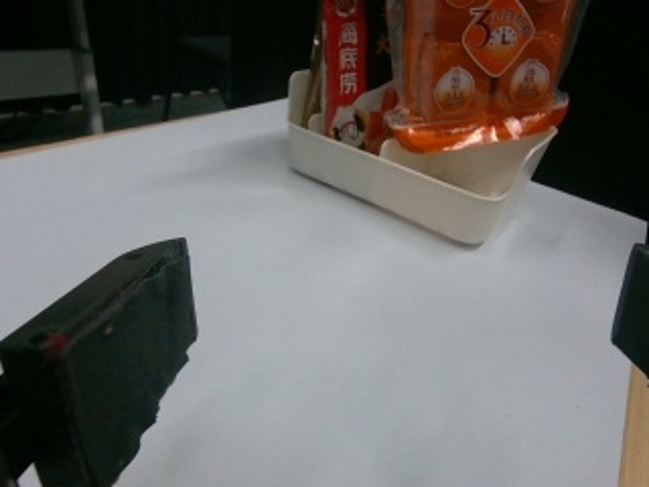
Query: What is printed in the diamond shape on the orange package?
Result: It has a large number 3 with a clock-like design beside it.
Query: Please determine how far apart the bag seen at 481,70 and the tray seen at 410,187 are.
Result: 0.107 m
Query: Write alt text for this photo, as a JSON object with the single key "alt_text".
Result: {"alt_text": "Dark gripper jaws over a white tabletop, with red and orange packages standing in an off-white tray at the back."}
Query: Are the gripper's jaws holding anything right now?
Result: No, nothing is between them.
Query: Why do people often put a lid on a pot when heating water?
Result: A lid traps heat and steam, so the water boils sooner and uses less energy.
